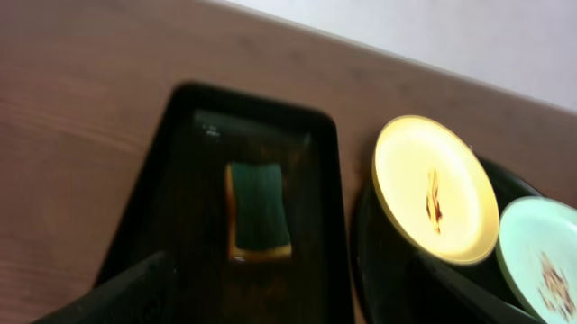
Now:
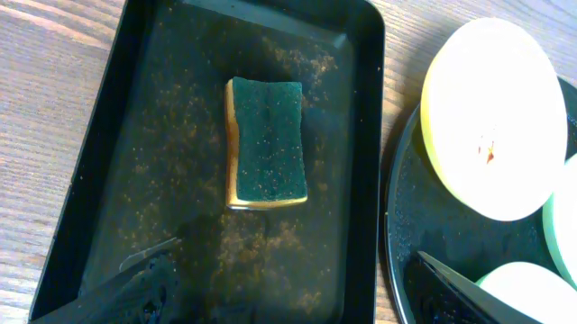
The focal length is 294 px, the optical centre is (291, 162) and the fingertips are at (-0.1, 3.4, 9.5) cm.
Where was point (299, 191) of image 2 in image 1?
[284, 241]
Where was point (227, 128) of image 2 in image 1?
[226, 200]
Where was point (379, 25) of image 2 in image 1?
[330, 123]
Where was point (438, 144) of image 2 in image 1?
[391, 204]
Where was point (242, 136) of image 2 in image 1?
[238, 203]
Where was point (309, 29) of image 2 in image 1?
[283, 131]
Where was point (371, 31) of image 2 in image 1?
[326, 128]
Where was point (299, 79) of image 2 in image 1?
[279, 163]
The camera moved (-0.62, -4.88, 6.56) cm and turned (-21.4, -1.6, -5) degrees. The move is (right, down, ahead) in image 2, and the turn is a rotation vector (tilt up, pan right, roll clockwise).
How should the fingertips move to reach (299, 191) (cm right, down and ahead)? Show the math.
Match in image 1: (284, 241)
Lens distortion: small
With the camera's turn undone = (284, 241) rotated by (21.4, 1.6, 5) degrees = (290, 129)
Disparity in y = 129 − 191 = -62 px
Pixels from centre = 129 − 162 = -33 px
Depth = (focal length × move down − pixels from centre × move ahead) / disparity = (294 × (-4.88) − (-33) × 6.56) / (-62) = (-1434.72 − (-216.48)) / (-62) = -1218.24 / (-62) = 19.6 cm
Right of the camera = (x − centre x) × depth / focal length = (299 − 291) × 19.6 / 294 = 0.5 cm
Down from the camera = (y − centre y) × depth / focal length = (191 − 162) × 19.6 / 294 = 1.9 cm
Offset = (right, down, depth) − fingertips = (0.5, 1.9, 19.6) − (-0.1, 3.4, 9.5) = (0.6, -1.5, 10.1) cm
Between the fingers? no
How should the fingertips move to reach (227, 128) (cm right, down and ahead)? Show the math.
Match in image 1: (226, 200)
Lens distortion: small
With the camera's turn undone = (226, 200) rotated by (21.4, 1.6, 5) degrees = (235, 83)
Disparity in y = 83 − 128 = -45 px
Pixels from centre = 83 − 162 = -79 px
Depth = (focal length × move down − pixels from centre × move ahead) / disparity = (294 × (-4.88) − (-79) × 6.56) / (-45) = (-1434.72 − (-518.24)) / (-45) = -916.48 / (-45) = 20.4 cm
Right of the camera = (x − centre x) × depth / focal length = (227 − 291) × 20.4 / 294 = -4.4 cm
Down from the camera = (y − centre y) × depth / focal length = (128 − 162) × 20.4 / 294 = -2.4 cm
Offset = (right, down, depth) − fingertips = (-4.4, -2.4, 20.4) − (-0.1, 3.4, 9.5) = (-4.3, -5.8, 10.9) cm
Between the fingers? no
